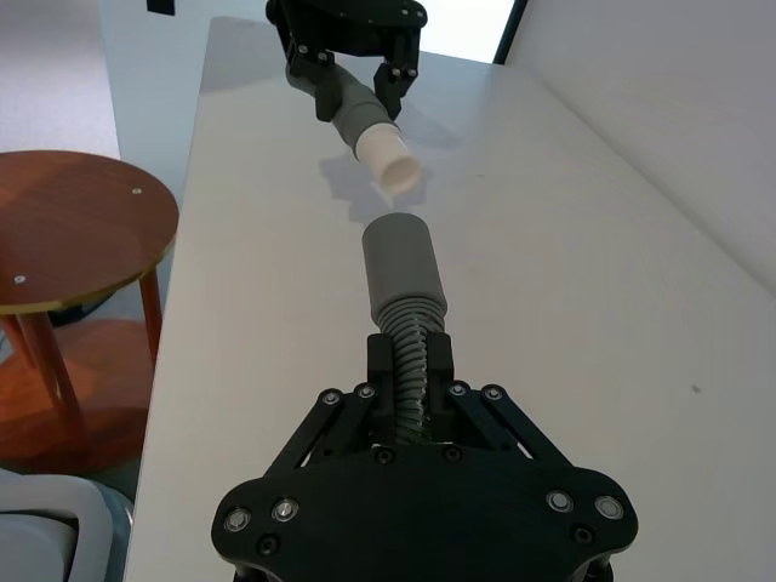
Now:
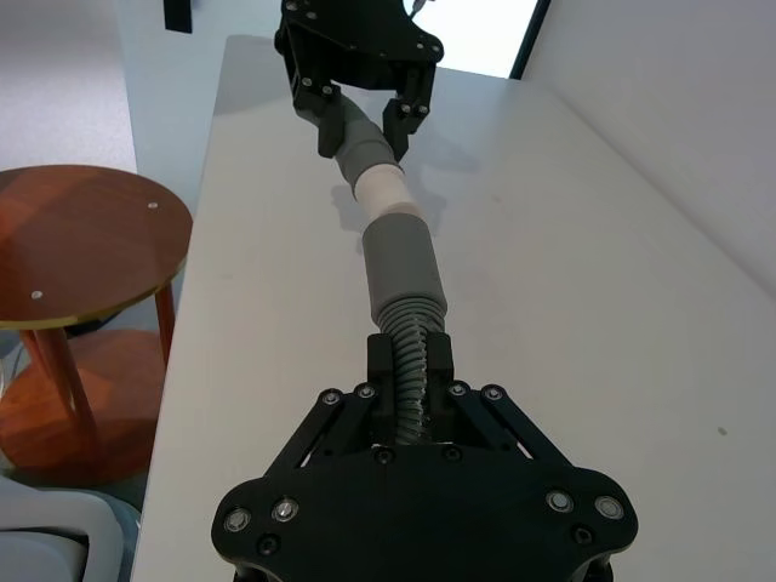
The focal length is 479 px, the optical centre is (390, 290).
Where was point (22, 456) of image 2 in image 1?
[6, 446]
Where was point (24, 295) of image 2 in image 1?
[7, 279]
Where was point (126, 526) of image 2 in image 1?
[115, 511]
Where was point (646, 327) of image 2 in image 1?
[624, 298]
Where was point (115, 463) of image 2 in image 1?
[102, 452]
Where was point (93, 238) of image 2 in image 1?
[77, 223]
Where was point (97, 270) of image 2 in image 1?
[82, 255]
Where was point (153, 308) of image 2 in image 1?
[138, 296]
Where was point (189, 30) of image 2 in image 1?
[172, 12]
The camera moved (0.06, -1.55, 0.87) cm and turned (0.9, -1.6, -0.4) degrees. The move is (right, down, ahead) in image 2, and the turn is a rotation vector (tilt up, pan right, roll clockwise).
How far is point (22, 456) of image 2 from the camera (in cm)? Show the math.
Match in image 1: (6, 446)
Lens distortion: small
Corrected for the turn = (6, 446) rotated by (-0.9, 1.6, 0.4) degrees = (25, 448)
Shift in y = 448 - 456 = -8 px, too small to triangulate
Depth ≈ 104.1 cm
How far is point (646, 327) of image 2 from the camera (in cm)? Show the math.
Match in image 1: (624, 298)
Lens distortion: small
Corrected for the turn = (624, 298) rotated by (-0.9, 1.6, 0.4) degrees = (641, 307)
Shift in y = 307 - 327 = -20 px
Pixels from centre = 307 - 290 = 17 px
Depth = (focal length · move down - pixels from centre · move ahead) / shift = (479 · (-1.55) - 17 · 0.87) / (-20) = (-742.45 - 14.79) / (-20) = -757.24 / (-20) = 37.9 cm
